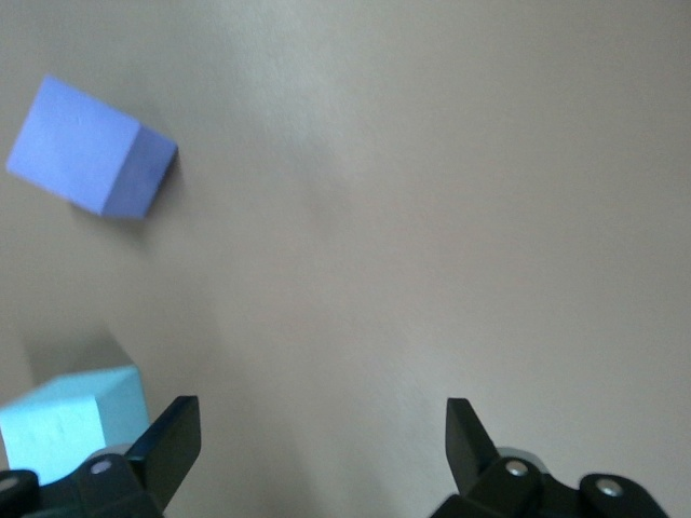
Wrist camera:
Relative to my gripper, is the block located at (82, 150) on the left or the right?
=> left
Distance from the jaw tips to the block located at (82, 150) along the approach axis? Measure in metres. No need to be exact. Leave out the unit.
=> 0.09
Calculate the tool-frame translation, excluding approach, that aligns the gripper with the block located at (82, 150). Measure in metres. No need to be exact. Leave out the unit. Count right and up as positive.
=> (-0.15, 0.12)
